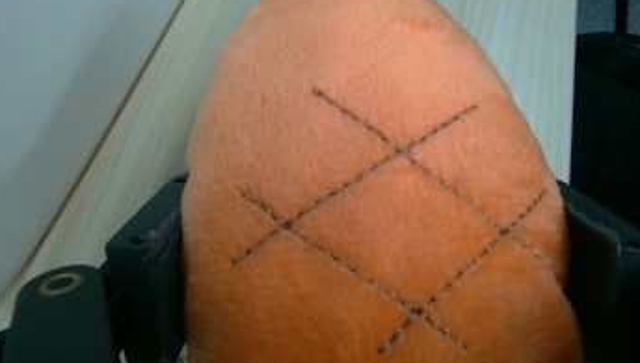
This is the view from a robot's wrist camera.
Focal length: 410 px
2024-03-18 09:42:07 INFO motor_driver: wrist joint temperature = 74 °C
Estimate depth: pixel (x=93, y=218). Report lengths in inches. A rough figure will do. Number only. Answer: 7
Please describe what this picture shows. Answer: The picture shows a rounded, soft-looking orange object with dark stitched lines crossing its surface, positioned between the dark jaws of a gripper above a pale wood-grained surface.
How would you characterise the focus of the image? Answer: Slightly soft and grainy.
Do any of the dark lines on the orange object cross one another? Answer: Yes, they do.
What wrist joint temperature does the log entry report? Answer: The log entry reports a wrist joint temperature of 74 °C.
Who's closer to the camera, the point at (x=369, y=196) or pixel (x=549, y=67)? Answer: point at (x=369, y=196)
